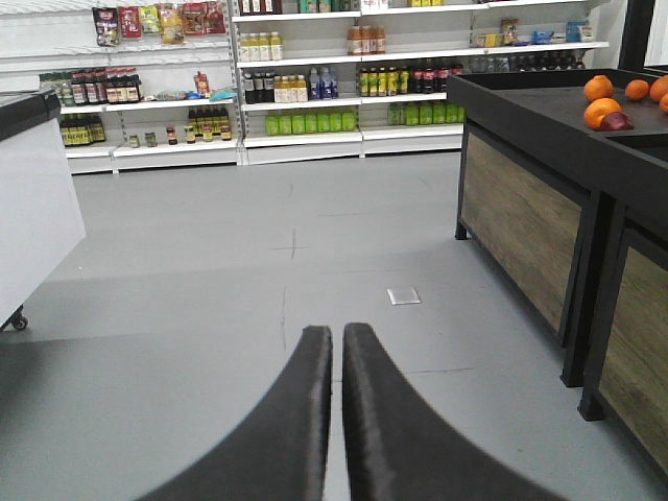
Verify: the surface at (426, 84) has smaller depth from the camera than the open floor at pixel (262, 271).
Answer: nope
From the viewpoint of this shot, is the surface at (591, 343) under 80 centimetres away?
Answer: nope
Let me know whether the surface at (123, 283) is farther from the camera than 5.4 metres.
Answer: nope
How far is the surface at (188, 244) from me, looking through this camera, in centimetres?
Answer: about 259.1 centimetres
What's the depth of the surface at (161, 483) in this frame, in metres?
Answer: about 1.267 metres
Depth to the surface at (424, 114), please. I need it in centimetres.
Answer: about 409.0 centimetres
